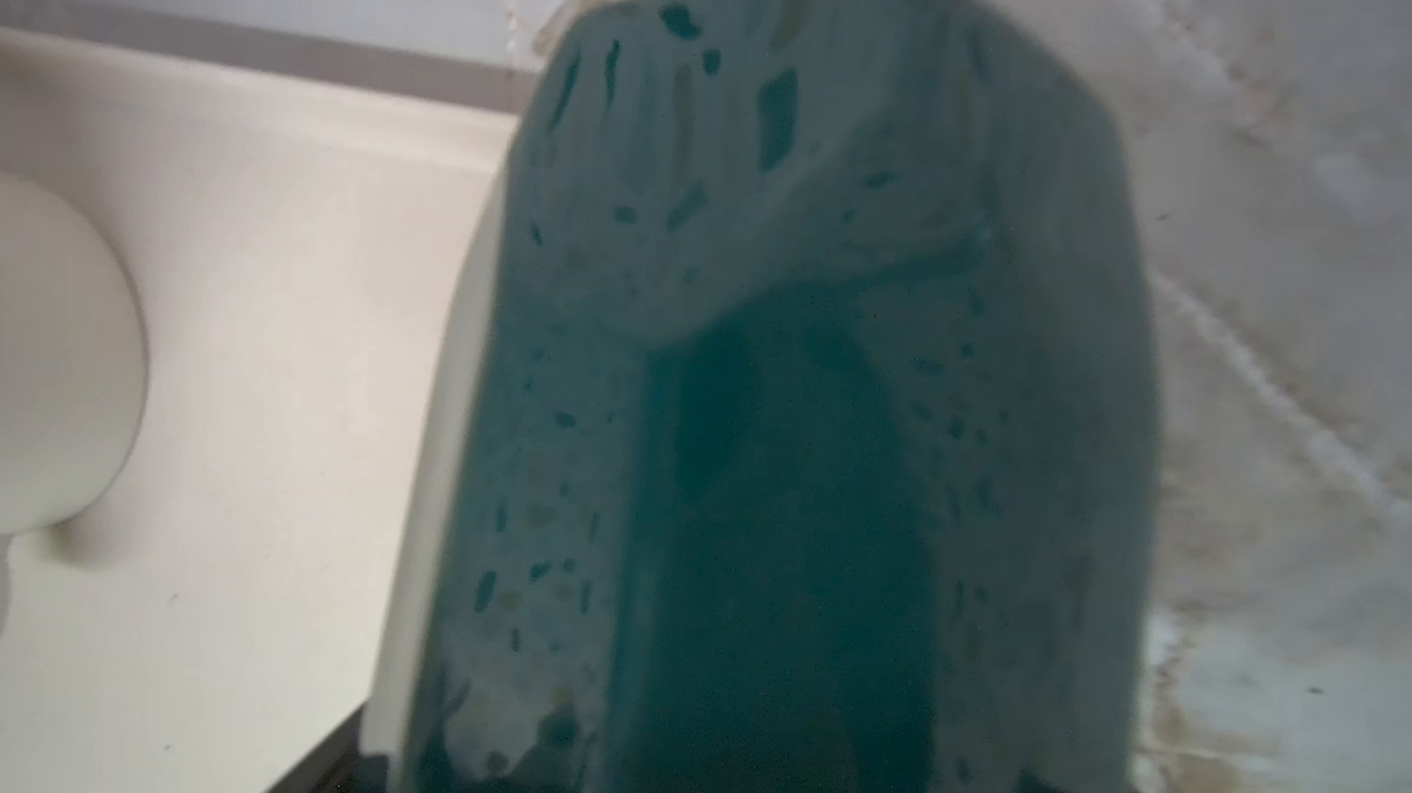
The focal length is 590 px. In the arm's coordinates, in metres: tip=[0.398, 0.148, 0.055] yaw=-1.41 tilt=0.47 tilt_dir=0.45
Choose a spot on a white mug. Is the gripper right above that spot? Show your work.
White mug: pixel (7, 339)
Spot straight below the gripper: (727, 611)
Offset right in the picture ≈ -0.143 m
Offset up in the picture ≈ 0.055 m
Picture right, in the arm's axes = (cos(yaw), sin(yaw)) = (cos(-1.41), sin(-1.41)) = (0.160, -0.987)
Picture up, in the arm's axes = (-sin(yaw), cos(yaw)) = (0.987, 0.160)
Move = offset right × picture right + offset up × picture up = -0.143 × (0.160, -0.987) + 0.055 × (0.987, 0.160) = (0.031, 0.150) m
Goal = tip + move = (0.398, 0.148) + (0.031, 0.150) = (0.429, 0.298) m
Distance to move = √(0.031² + 0.150²) = 0.153 m
Lined up (within 0.02 m)? 0.153 ≥ 0.02, so no
